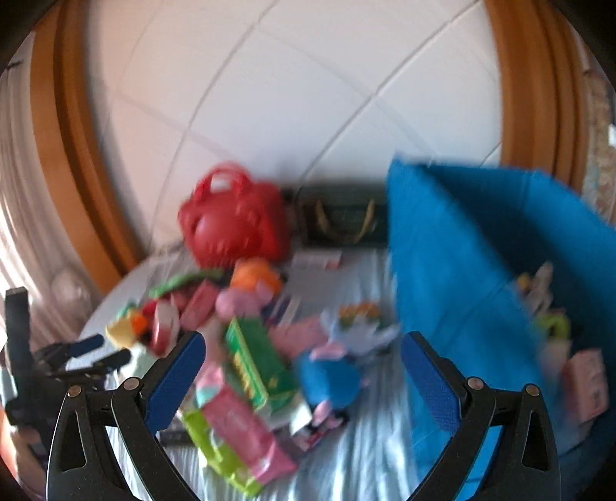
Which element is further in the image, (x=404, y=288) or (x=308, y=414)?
(x=404, y=288)

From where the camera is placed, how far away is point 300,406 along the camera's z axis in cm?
29.5

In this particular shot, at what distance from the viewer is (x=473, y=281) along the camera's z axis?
0.137 meters

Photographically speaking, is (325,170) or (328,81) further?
(325,170)

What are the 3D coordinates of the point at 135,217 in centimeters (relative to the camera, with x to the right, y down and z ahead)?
(-72.7, -20.1, 83.1)

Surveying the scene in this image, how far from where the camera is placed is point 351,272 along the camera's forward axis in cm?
60.7

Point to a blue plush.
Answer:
(329, 380)

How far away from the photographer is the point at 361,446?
0.884 ft

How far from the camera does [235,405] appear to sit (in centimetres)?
30.4

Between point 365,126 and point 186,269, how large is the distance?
0.724 meters

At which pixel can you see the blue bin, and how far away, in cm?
(462, 278), 15.2 cm

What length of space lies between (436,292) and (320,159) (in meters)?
0.583

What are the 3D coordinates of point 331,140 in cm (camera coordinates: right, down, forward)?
(8.4, -35.9, 62.7)

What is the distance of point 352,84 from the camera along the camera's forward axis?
51.4cm

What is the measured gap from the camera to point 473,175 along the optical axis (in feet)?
1.227

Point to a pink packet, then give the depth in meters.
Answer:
[246, 439], 0.278 meters

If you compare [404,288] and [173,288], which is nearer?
[404,288]

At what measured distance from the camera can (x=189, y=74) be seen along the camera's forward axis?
498 millimetres

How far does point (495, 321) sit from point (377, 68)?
0.691 meters

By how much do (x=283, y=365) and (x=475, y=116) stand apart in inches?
33.75
